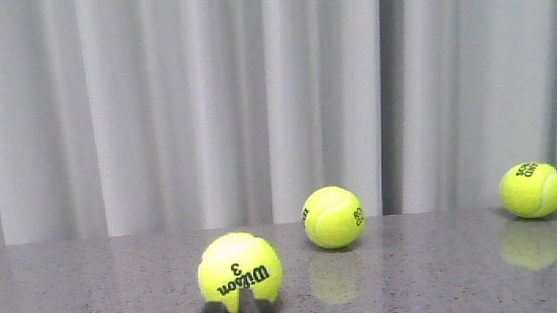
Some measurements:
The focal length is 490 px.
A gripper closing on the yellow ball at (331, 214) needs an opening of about 0.065 m.
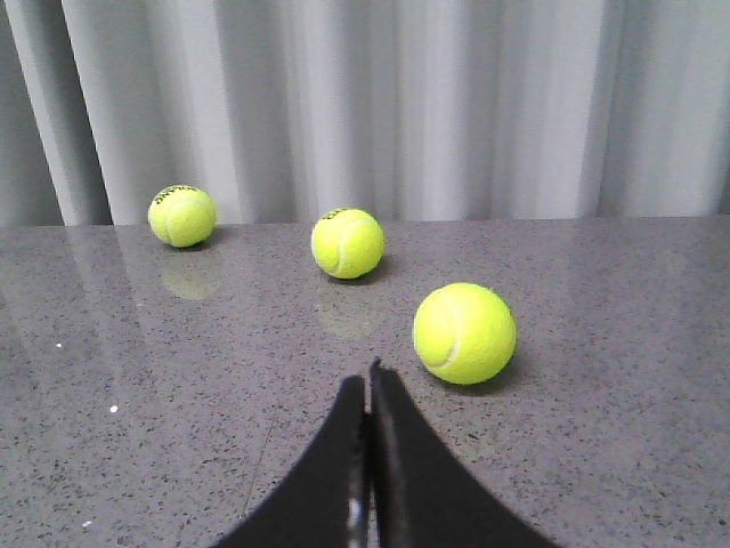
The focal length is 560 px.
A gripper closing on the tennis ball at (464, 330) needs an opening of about 0.066 m.
